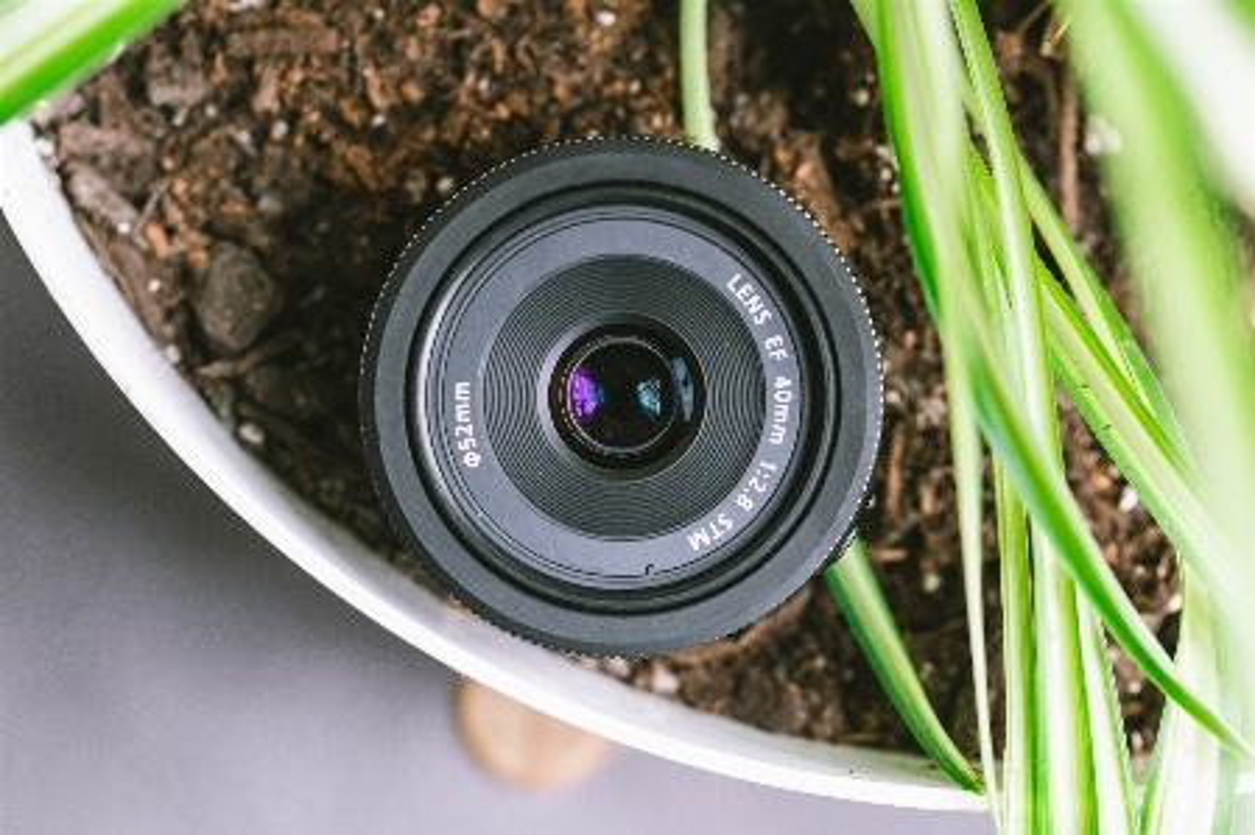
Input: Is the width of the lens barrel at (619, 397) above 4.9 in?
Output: no
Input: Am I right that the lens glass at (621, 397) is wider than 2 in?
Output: no
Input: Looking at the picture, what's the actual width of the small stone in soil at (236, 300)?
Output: 0.5 in
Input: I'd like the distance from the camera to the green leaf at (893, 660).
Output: 10.6 in
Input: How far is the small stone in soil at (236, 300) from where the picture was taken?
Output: 11.0 in
